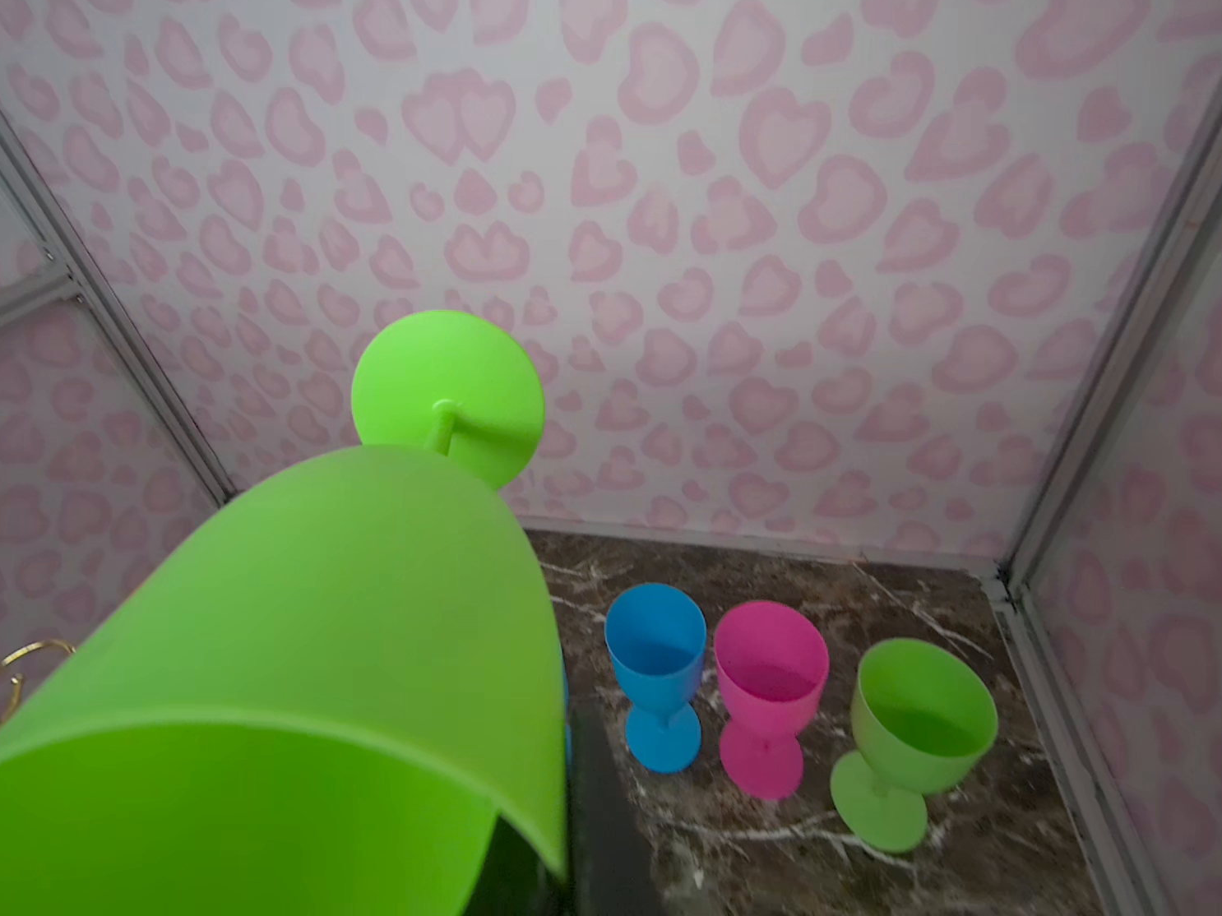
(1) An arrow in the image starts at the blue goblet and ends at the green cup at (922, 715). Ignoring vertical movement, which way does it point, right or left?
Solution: right
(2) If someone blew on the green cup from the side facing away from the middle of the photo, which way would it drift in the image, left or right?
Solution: left
